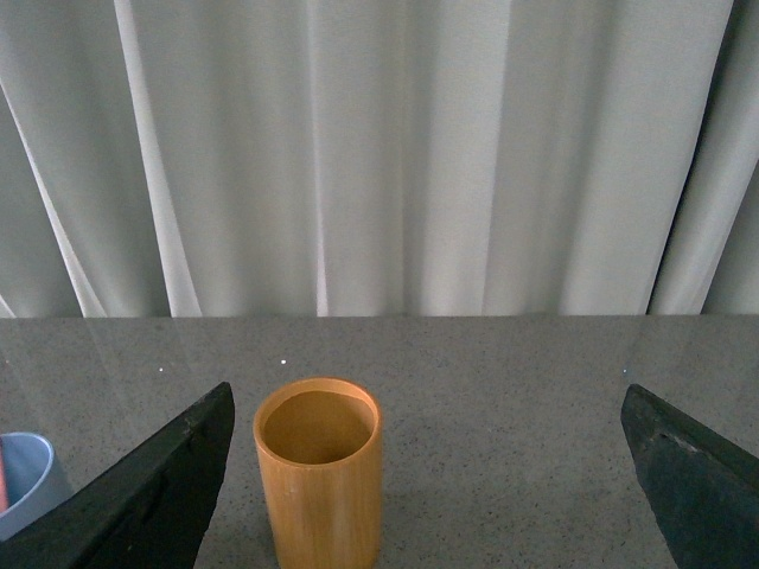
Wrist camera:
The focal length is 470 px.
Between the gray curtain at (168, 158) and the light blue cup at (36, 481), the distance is 13.4 in.
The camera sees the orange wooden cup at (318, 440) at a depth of 14.1 in.
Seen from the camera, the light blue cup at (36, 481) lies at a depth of 13.2 in.
